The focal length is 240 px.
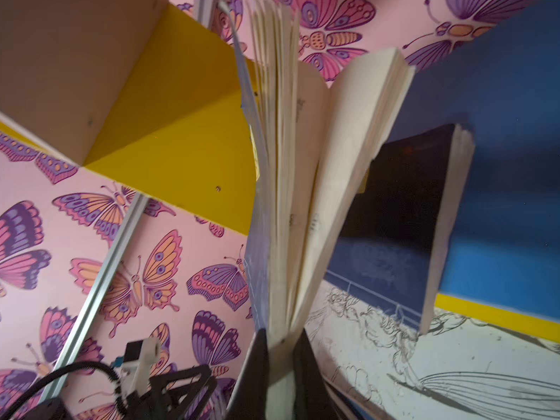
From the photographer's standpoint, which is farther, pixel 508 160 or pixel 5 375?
pixel 5 375

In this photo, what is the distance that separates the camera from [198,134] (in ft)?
0.91

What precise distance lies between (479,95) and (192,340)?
742mm

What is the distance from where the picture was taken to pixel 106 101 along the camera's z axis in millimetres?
223

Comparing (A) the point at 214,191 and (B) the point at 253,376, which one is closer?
(B) the point at 253,376

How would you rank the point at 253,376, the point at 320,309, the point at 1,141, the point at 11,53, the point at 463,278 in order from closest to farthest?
the point at 253,376, the point at 11,53, the point at 463,278, the point at 320,309, the point at 1,141

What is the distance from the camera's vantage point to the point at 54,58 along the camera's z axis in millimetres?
137

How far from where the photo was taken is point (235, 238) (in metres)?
0.69

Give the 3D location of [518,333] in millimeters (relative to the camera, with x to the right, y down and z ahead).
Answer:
(217, 105, 220)

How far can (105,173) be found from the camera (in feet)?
0.78

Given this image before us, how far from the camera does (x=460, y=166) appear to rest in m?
0.16

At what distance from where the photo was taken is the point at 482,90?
17.7 cm

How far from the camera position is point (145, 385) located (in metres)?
0.35

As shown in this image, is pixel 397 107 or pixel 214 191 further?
pixel 214 191

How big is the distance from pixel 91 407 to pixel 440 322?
769 mm

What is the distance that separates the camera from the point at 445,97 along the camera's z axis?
204 millimetres

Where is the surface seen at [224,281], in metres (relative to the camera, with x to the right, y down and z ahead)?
(-0.158, 0.189, 0.686)

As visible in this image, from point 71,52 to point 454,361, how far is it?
1.348 ft

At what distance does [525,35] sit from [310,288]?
0.23m

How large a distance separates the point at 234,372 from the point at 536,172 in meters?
0.79

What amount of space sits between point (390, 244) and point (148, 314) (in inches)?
25.29

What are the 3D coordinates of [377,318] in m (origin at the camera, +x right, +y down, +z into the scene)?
(0.140, 0.147, 0.350)

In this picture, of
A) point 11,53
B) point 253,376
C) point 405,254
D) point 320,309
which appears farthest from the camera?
point 320,309
